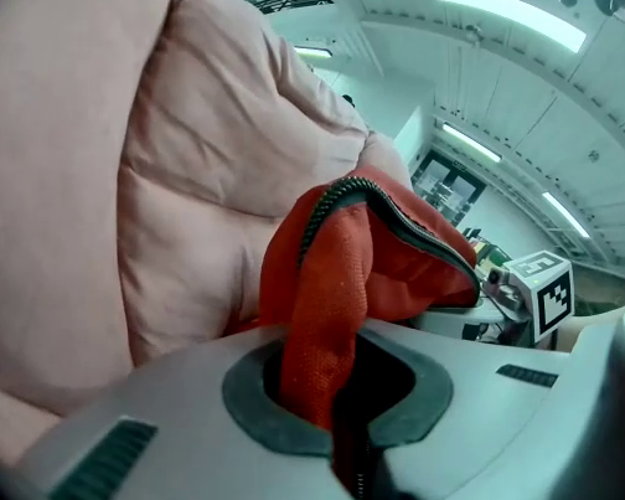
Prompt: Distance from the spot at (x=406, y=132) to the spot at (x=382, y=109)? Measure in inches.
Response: I'd say 23.0 in.

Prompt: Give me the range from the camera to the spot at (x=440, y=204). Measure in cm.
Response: Depth: 394.4 cm.

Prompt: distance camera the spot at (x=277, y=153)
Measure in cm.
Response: About 17.5 cm.

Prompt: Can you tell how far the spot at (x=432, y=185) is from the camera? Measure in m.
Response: About 3.971 m.

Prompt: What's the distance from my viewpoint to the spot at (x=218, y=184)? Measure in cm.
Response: About 15.4 cm from the camera.

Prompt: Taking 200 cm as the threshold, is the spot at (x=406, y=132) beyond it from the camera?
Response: Yes

